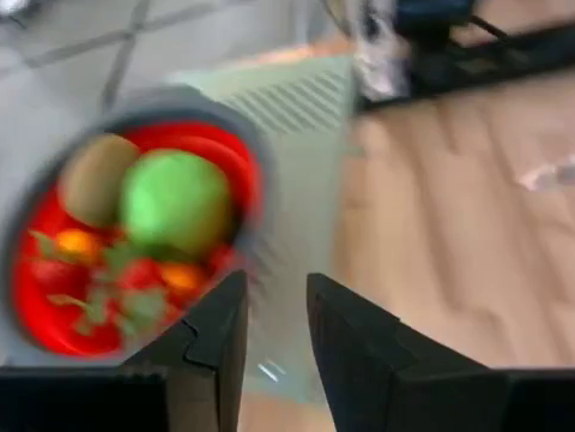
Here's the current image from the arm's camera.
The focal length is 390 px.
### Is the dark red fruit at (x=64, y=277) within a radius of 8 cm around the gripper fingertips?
nope

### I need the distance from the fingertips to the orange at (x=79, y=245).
20.7 cm

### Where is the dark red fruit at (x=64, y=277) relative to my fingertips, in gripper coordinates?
12.9 cm left, 6.8 cm down and 13.1 cm forward

